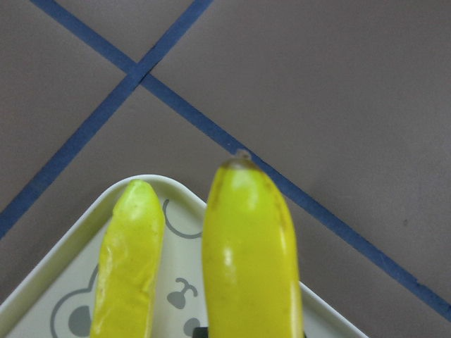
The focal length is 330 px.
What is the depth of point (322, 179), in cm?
22.3
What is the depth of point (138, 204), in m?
0.171
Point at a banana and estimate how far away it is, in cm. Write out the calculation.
Location: (132, 243)
Edges: (100, 256), (158, 264)
Size in pixels = sqrt((158 - 100)^2 + (264 - 256)^2) = 59 px
Real size: about 2.9 cm
Distance = focal length * real size / size in pixels = 330 * 2.9 / 59 = 16.2 cm
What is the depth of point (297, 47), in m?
0.235
